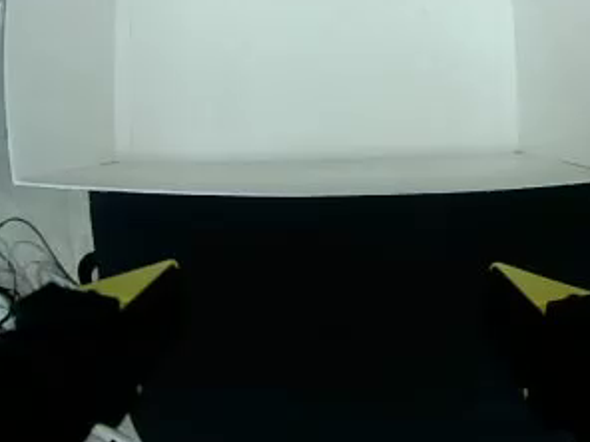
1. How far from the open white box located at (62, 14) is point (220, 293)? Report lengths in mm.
approx 275mm
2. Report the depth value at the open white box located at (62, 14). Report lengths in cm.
Its depth is about 25.6cm.
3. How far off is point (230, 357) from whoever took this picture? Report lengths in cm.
40.5cm from the camera.
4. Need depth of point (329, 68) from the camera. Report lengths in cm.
32.6cm, roughly.
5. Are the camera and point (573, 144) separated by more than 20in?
nope
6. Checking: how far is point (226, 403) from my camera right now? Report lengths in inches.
About 16.6in from the camera.
